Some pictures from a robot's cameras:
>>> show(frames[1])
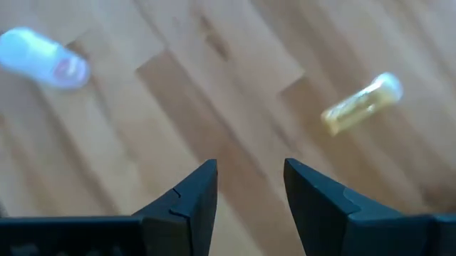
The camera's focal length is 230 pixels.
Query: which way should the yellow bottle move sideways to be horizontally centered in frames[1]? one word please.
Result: left
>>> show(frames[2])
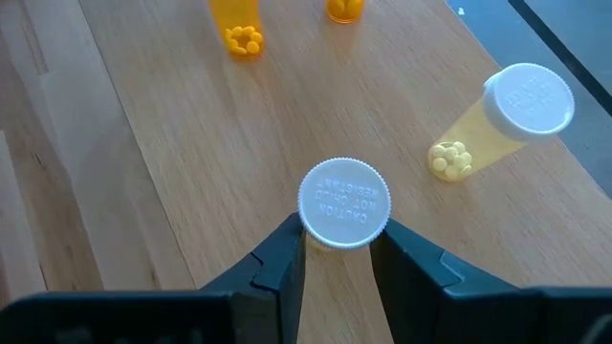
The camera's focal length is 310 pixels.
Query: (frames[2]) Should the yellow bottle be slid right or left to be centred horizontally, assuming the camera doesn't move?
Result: left
